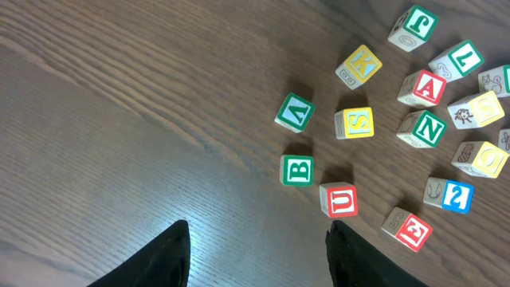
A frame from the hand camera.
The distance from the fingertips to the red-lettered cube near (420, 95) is 25.4 cm.
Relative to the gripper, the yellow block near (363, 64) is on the right.
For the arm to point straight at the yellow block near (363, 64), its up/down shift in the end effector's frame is 2.9 cm up.
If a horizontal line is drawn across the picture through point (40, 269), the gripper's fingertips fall above it.
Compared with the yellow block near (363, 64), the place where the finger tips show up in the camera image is lower.
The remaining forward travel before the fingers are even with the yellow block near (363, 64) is 20.3 cm.
